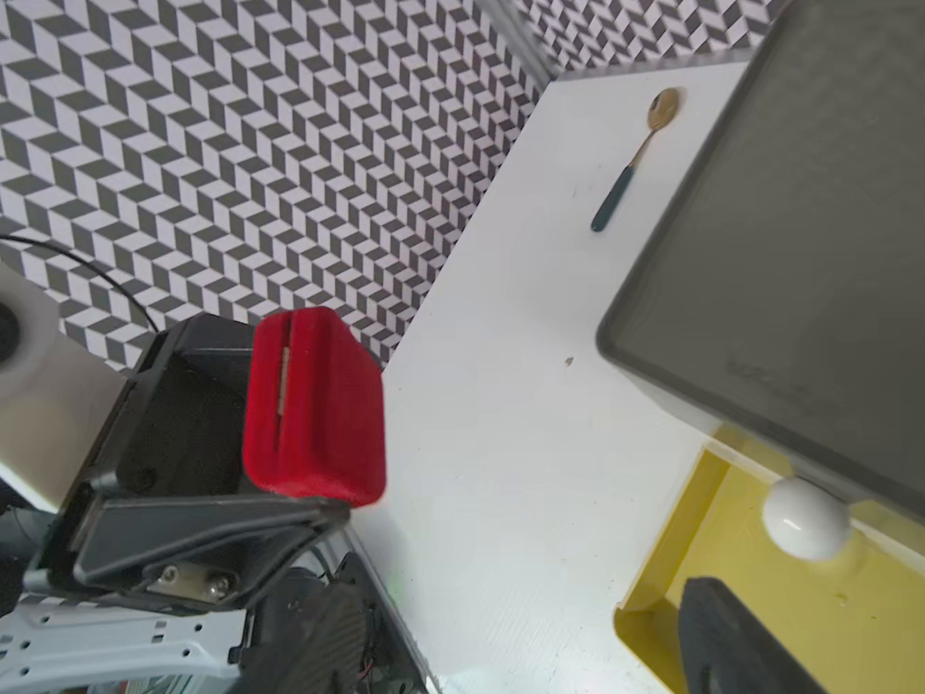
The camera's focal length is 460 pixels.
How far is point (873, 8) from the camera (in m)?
0.193
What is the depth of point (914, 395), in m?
0.141
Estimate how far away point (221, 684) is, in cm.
59.5
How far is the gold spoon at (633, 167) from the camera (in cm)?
54.1
